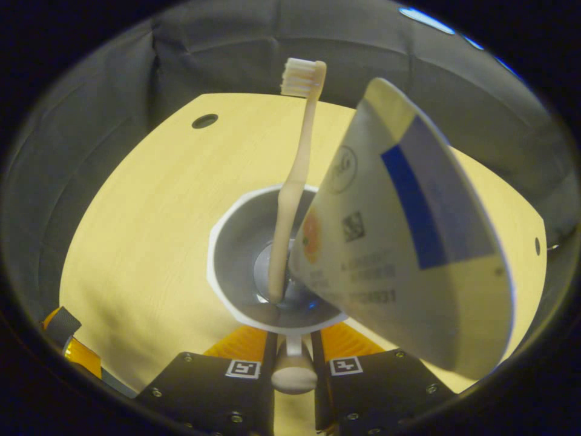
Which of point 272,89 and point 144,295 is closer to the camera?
point 144,295

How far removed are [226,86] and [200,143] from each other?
12.43 inches

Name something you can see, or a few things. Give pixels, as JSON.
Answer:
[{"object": "cream toothbrush", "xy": [296, 175]}, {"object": "toothpaste tube", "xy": [405, 237]}]

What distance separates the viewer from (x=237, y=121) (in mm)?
303

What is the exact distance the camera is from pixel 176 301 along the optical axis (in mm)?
167

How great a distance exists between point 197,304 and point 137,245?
12.4 centimetres

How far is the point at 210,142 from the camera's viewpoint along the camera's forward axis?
27.6cm

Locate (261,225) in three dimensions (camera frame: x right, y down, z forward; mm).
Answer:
(-19, 6, 128)

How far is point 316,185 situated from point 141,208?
247mm

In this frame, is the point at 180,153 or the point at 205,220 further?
the point at 180,153

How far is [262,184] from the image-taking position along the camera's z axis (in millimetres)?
233

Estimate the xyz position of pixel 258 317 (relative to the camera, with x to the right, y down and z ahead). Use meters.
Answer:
(-0.016, 0.056, 0.084)

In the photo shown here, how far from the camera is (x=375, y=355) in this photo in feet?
0.20

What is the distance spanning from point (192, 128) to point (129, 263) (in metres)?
0.29

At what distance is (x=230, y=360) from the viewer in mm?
63

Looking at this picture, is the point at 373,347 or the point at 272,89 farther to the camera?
the point at 272,89

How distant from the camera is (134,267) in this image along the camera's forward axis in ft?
0.59

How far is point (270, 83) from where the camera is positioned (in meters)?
0.41
